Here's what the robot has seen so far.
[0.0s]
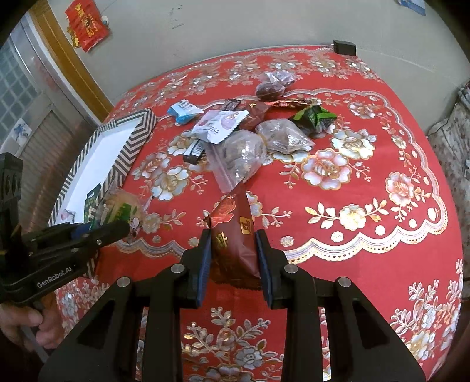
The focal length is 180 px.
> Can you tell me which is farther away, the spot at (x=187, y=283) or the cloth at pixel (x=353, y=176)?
cloth at pixel (x=353, y=176)
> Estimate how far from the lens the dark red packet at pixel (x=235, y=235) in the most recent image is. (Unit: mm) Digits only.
103
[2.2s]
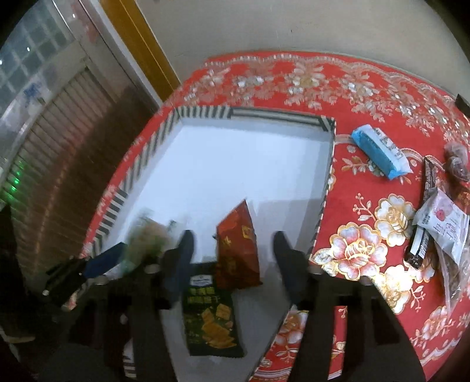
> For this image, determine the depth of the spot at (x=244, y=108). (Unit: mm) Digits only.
202
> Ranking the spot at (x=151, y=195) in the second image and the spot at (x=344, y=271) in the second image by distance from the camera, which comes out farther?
spot at (x=151, y=195) in the second image
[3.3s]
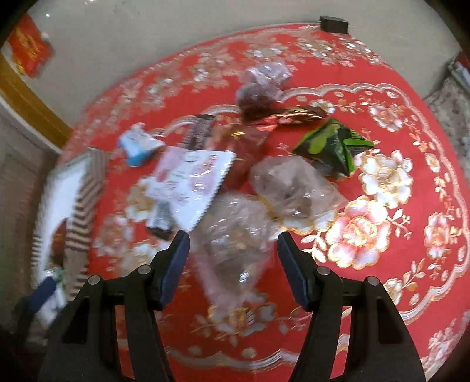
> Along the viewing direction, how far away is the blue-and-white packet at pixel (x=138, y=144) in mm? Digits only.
189
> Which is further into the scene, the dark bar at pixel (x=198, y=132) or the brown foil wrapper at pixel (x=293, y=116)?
dark bar
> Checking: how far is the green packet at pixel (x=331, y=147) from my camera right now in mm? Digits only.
119
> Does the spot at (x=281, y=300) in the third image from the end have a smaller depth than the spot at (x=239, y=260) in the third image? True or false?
True
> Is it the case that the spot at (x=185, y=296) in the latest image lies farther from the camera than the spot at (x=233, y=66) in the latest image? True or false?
False
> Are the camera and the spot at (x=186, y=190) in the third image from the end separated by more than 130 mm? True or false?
True
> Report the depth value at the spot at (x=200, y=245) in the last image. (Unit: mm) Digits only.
114
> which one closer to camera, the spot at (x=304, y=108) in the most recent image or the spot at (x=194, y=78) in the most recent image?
spot at (x=304, y=108) in the most recent image
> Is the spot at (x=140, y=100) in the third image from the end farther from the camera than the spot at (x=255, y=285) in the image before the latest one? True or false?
True
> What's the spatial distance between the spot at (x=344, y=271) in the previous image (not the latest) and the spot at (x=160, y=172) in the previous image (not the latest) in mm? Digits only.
248
